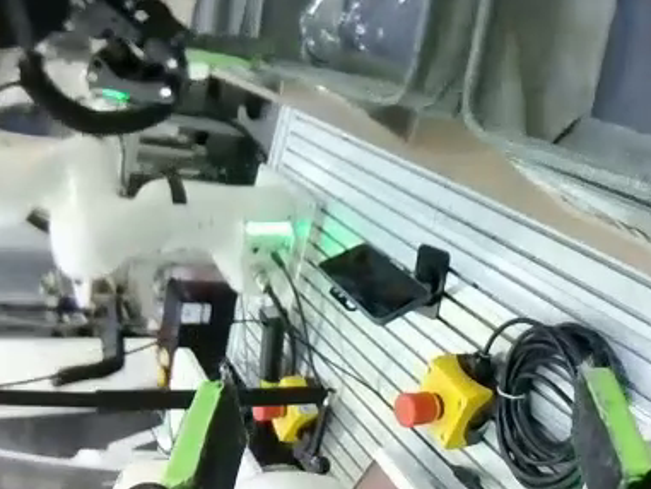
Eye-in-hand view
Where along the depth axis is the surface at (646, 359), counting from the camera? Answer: approximately 0.486 m
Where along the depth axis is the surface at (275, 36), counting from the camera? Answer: approximately 0.662 m
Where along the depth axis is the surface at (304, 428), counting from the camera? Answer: approximately 0.929 m
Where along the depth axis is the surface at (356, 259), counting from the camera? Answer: approximately 0.740 m
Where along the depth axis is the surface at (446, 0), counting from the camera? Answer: approximately 0.427 m
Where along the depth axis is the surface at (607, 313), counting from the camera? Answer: approximately 0.526 m
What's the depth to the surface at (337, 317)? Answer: approximately 0.922 m
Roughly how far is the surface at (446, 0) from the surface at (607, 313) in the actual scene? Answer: approximately 0.314 m
